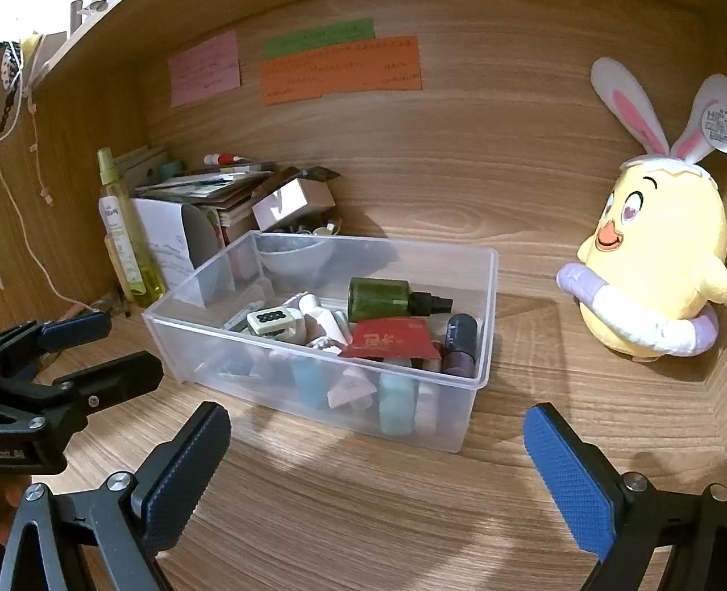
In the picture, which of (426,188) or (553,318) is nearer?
(553,318)

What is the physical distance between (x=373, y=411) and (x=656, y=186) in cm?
26.8

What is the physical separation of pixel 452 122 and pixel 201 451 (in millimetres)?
366

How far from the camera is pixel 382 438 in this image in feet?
0.74

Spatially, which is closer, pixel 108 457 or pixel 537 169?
pixel 108 457

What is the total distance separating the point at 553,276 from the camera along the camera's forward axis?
37.3 cm

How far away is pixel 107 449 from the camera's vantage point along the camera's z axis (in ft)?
0.72

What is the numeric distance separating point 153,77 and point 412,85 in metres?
0.44

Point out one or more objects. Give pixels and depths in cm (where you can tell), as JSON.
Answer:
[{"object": "clear plastic bin", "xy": [319, 387]}, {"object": "white mahjong-like tile", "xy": [271, 321], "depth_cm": 27.0}, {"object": "yellow-green spray bottle", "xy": [123, 233], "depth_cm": 35.7}, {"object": "dark green bottle", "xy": [382, 296], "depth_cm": 30.3}, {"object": "red packet", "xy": [393, 338], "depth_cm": 24.1}]

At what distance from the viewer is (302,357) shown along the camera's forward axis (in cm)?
19.9

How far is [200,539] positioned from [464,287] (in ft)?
0.96

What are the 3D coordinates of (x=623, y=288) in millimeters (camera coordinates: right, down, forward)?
(192, -7, 207)

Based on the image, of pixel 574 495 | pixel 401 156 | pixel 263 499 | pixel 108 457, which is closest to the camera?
pixel 574 495

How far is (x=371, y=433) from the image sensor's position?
0.742 feet

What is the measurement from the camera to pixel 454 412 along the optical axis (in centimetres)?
18.2

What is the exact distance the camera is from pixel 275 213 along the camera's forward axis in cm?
38.4

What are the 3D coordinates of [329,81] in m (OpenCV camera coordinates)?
(-0.041, -0.251, 0.354)

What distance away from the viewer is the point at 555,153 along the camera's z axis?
305 mm
